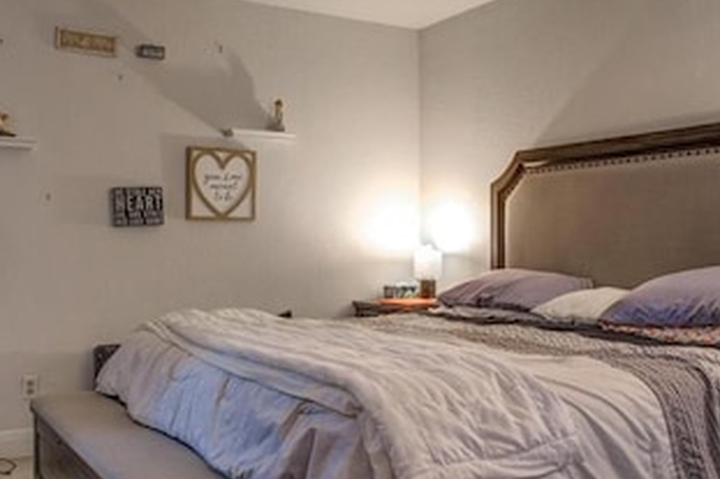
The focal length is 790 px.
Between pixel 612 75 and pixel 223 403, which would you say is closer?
pixel 223 403

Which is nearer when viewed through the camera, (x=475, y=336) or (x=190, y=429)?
(x=190, y=429)

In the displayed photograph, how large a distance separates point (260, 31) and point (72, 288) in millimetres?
1884

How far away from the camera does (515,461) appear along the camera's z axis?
5.86 feet

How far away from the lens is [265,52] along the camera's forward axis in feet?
15.7

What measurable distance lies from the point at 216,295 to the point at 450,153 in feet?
5.73

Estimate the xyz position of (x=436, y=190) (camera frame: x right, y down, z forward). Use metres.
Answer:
(0.50, -0.32, 5.21)

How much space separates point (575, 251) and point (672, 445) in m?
2.01

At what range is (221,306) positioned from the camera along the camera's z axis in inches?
183

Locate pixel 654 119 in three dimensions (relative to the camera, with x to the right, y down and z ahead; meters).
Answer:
(1.41, -0.58, 3.79)

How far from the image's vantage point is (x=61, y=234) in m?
4.18

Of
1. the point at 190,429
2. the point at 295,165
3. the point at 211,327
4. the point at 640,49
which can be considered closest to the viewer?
the point at 190,429

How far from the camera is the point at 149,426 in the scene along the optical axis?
8.59ft

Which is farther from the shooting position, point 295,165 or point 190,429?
point 295,165

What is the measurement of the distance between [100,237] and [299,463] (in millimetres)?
2829

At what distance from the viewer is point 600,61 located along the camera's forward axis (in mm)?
4073

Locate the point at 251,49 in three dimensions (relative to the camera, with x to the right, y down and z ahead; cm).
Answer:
(-66, -115, 475)

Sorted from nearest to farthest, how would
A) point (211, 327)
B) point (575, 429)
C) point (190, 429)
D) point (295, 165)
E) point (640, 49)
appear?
1. point (575, 429)
2. point (190, 429)
3. point (211, 327)
4. point (640, 49)
5. point (295, 165)

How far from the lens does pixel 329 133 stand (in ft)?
16.5

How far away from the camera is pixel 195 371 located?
2.49 m

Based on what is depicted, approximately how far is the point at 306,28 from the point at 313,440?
3.61 m

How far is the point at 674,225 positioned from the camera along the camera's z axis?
11.8 feet

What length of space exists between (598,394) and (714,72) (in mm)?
2084
